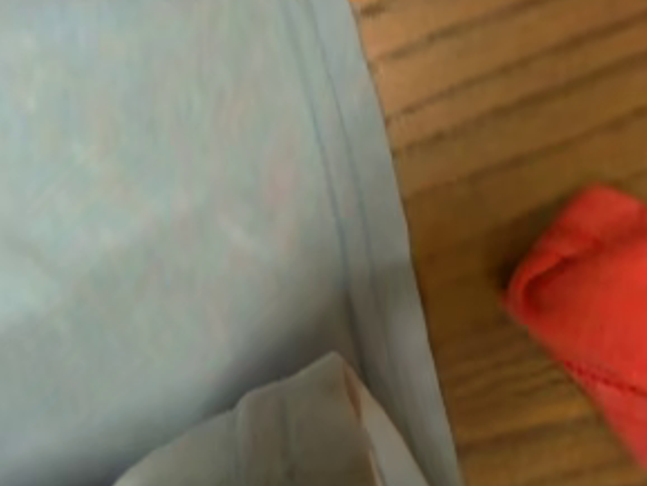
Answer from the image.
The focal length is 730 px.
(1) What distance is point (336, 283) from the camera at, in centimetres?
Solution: The camera is 15.9 centimetres from point (336, 283).
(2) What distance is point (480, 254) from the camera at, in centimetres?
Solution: The camera is 15.7 centimetres from point (480, 254).
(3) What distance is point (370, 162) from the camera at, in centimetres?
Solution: The camera is 15.7 centimetres from point (370, 162).
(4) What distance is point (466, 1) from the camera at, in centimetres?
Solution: The camera is 15.3 centimetres from point (466, 1).
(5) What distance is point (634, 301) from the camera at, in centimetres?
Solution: The camera is 14.4 centimetres from point (634, 301).
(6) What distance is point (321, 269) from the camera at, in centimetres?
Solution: The camera is 15.9 centimetres from point (321, 269).
